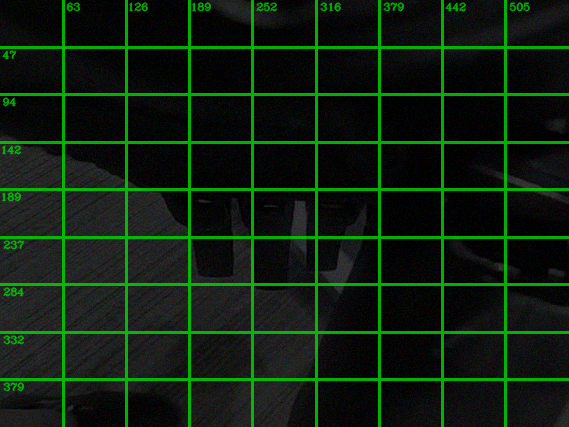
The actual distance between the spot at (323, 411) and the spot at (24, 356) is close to 594 mm.
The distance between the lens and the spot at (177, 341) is 606 mm.
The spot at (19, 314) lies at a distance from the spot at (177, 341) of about 189 mm.
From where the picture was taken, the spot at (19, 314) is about 563 mm away.
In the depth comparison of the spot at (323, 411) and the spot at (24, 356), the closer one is the spot at (323, 411).
